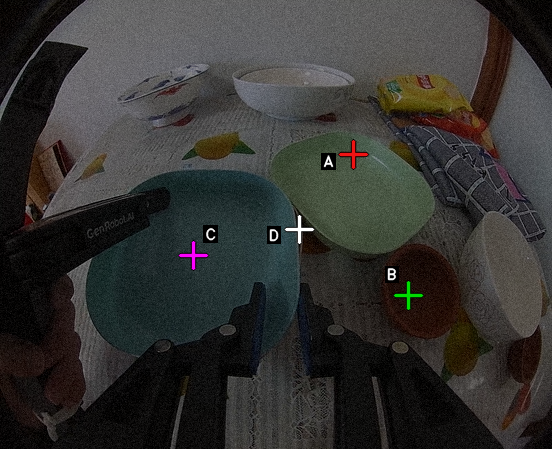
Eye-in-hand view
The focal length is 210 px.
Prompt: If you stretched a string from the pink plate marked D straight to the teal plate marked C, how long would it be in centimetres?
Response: 7.9 cm.

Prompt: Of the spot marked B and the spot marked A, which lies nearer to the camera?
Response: The spot marked B.

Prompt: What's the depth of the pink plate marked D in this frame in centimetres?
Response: 13.6 cm.

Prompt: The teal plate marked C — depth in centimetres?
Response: 14.7 cm.

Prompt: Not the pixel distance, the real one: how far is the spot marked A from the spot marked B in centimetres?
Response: 16.7 cm.

